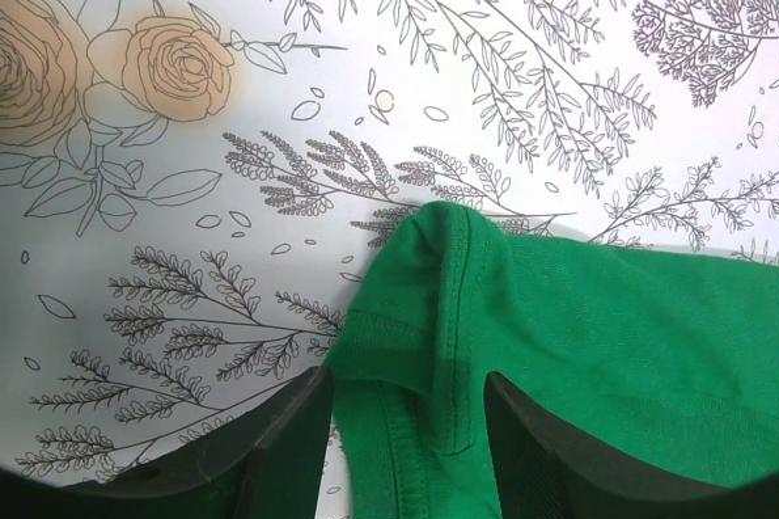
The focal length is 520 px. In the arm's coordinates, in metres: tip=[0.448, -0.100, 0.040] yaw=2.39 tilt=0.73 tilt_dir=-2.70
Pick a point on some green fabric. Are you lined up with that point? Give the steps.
Green fabric: pixel (697, 361)
Where the gripper would land, going straight down: (393, 371)
Offset right in the image: about 0.123 m
Offset up in the image: about -0.008 m
Image right, in the arm's axes = (cos(yaw), sin(yaw)) = (cos(2.39), sin(2.39)) = (-0.731, 0.683)
Image up, in the arm's axes = (-sin(yaw), cos(yaw)) = (-0.683, -0.731)
Move = offset right * image right + offset up * image up = 0.123 * (-0.731, 0.683) + (-0.008) * (-0.683, -0.731) = (-0.084, 0.090) m
New position = tip + move = (0.448, -0.100) + (-0.084, 0.090) = (0.364, -0.010) m
Distance to move = sqrt((-0.084)^2 + 0.090^2) = 0.123 m
Lined up (within 0.02 m)? 0.123 >= 0.02, so no
